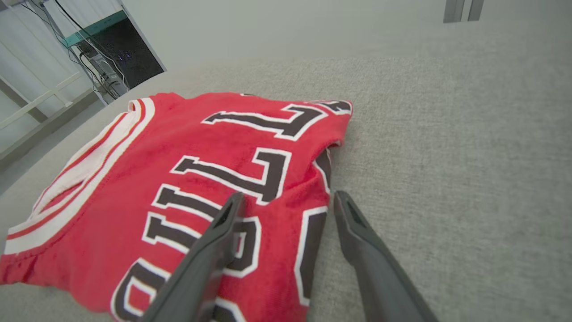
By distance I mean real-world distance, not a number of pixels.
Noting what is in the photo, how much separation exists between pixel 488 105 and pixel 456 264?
0.345 feet

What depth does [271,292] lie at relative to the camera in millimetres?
76

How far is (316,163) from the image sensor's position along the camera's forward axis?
102 mm

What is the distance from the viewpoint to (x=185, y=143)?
0.130 m

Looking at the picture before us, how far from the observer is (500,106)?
0.418ft

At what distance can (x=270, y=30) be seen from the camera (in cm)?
59.8

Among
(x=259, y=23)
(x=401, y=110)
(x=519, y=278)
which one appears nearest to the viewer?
(x=519, y=278)

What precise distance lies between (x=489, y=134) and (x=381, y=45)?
0.150m

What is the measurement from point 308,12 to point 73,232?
0.596 metres

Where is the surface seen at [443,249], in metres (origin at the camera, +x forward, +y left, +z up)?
(0.089, -0.065, -0.036)

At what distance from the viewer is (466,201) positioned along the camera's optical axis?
98 mm

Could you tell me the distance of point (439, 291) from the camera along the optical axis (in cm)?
8.1

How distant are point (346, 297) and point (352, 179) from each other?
0.058 m

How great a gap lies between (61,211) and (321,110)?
172mm

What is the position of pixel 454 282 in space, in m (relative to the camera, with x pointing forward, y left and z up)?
(0.081, -0.064, -0.046)

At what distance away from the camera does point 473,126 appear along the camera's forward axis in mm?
123

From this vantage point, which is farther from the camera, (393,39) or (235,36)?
(235,36)

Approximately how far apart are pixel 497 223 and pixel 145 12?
0.976 metres

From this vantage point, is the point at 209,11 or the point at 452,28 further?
the point at 209,11

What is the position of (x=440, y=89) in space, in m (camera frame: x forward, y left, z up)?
(0.152, -0.109, 0.050)

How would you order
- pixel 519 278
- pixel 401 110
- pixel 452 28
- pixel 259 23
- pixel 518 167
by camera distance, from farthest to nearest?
pixel 259 23
pixel 452 28
pixel 401 110
pixel 518 167
pixel 519 278

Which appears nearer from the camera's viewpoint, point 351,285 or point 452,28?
point 351,285

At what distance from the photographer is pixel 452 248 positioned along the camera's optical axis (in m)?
0.089
